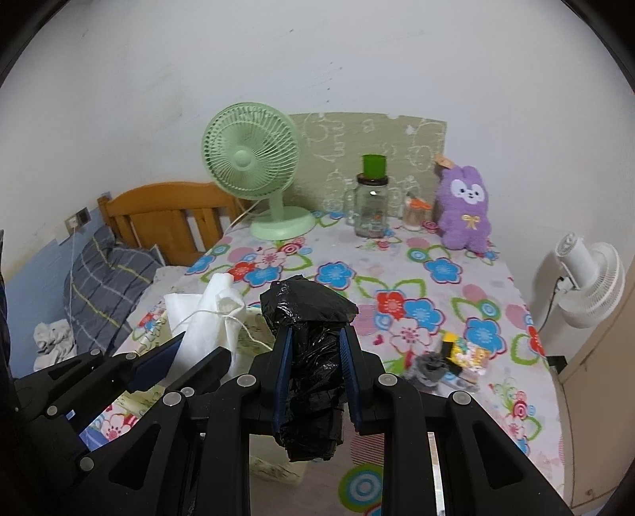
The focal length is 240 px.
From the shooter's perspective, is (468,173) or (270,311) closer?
(270,311)

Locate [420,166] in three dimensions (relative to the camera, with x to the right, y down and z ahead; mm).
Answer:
(273, -273, 551)

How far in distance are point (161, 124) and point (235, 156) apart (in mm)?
538

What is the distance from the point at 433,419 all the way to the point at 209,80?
847 mm

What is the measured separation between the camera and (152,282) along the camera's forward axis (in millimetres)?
791

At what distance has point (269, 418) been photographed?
0.067m

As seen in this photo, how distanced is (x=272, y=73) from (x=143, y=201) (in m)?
0.716

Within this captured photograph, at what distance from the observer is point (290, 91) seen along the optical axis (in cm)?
51.1

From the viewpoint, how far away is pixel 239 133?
15.51 inches

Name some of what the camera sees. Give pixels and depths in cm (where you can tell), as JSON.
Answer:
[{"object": "green desk fan", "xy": [258, 167], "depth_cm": 43.4}, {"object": "white fan", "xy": [587, 278]}, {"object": "crumpled black plastic bag", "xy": [314, 369], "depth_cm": 11.7}, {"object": "purple plush toy", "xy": [464, 214], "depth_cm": 46.6}, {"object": "flowered tablecloth", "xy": [397, 286], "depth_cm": 41.4}, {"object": "glass jar", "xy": [371, 206]}]

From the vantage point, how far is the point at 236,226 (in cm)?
65.5

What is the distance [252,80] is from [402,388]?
2.422 feet

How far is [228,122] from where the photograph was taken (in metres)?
0.389

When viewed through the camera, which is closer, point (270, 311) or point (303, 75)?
point (270, 311)

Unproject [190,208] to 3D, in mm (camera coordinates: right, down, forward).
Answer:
(-446, -228, 769)

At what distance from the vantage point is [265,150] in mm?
412

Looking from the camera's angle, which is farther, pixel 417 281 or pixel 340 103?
pixel 340 103

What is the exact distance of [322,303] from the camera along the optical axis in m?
0.130
